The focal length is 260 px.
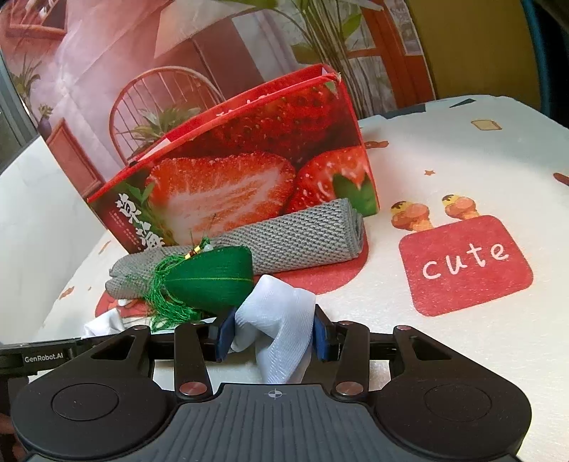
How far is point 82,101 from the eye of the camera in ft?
1.95

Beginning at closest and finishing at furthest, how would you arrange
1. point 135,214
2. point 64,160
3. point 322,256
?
point 322,256 < point 135,214 < point 64,160

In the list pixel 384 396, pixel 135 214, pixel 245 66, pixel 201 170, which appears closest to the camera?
pixel 384 396

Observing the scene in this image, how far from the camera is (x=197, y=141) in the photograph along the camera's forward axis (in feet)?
0.66

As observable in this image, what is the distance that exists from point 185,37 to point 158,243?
549 mm

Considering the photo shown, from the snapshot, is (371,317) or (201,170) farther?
(201,170)

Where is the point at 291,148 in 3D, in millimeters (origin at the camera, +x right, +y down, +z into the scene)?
(15, -78, 197)

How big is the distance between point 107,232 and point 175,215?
50.2 centimetres

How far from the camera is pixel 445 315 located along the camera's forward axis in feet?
0.44

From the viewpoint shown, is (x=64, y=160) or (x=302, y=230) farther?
(x=64, y=160)

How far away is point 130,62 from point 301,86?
67.1 cm

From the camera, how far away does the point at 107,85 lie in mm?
562

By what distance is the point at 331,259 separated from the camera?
0.650 feet

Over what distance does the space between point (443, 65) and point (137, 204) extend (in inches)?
26.33

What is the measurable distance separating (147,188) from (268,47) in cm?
48.5

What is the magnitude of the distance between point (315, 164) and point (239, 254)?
94 mm

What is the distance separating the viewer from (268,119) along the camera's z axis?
183 millimetres

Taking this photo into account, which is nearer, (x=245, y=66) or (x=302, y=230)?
(x=302, y=230)

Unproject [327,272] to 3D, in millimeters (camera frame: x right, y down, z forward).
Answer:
(44, 18, 205)

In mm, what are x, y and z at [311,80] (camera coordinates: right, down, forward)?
(28, -120, 160)

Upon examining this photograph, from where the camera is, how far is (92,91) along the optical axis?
1.878ft

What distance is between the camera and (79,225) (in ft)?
3.37

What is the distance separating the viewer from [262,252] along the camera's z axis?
218 millimetres
